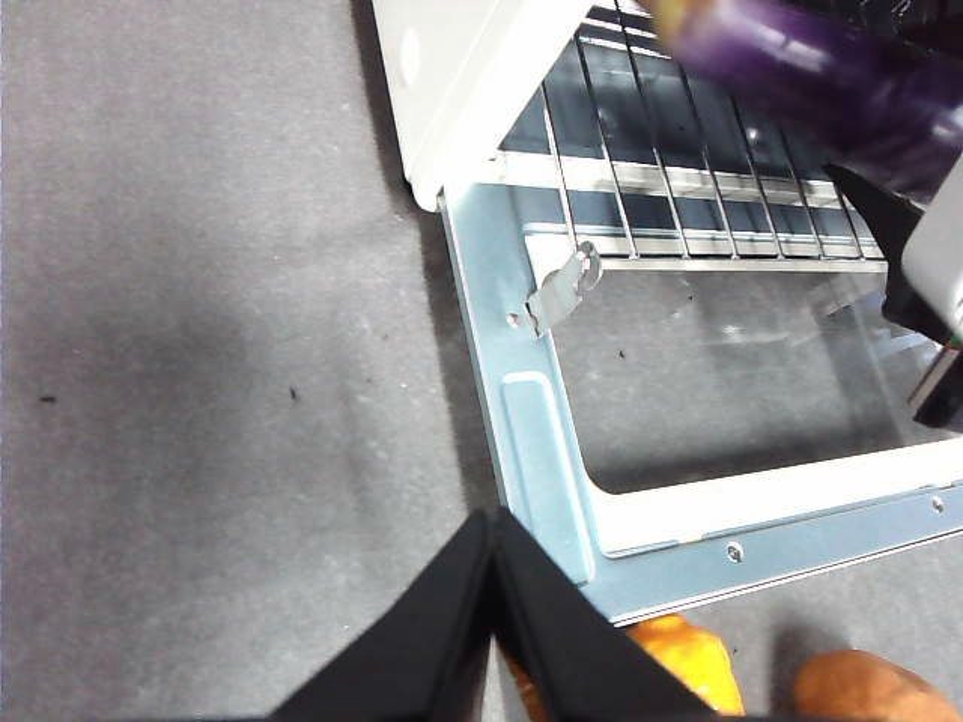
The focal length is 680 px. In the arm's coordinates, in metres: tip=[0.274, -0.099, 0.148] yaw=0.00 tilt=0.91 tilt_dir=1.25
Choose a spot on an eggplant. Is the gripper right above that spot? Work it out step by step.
Eggplant: at (843, 77)
Spot straight below the gripper: (351, 619)
Offset right in the image: about 0.128 m
Offset up in the image: about 0.167 m
Image right, in the arm's axes = (cos(yaw), sin(yaw)) = (cos(0.00), sin(0.00)) = (1.000, 0.000)
Image up, in the arm's axes = (-sin(yaw), cos(yaw)) = (0.000, 1.000)
Move = offset right * image right + offset up * image up = 0.128 * (1.000, 0.000) + 0.167 * (0.000, 1.000) = (0.128, 0.167) m
Goal = tip + move = (0.274, -0.099) + (0.128, 0.167) = (0.402, 0.068) m
Length of the move = sqrt(0.128^2 + 0.167^2) = 0.210 m
Lined up (within 0.02 m)? 0.210 >= 0.02, so no
